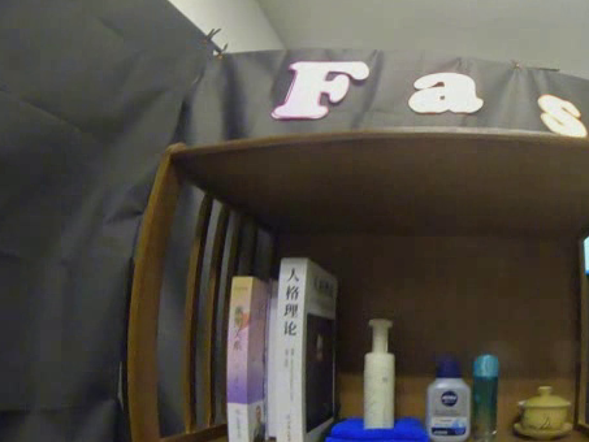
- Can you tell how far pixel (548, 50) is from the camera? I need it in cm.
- That's 185.7 centimetres.
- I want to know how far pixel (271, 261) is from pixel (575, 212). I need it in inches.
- I get 19.3 inches.
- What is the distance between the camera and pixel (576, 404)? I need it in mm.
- That's 479 millimetres.
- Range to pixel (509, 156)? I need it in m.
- About 0.390 metres.
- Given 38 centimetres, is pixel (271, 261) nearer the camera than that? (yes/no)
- no
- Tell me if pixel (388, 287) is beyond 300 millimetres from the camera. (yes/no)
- yes
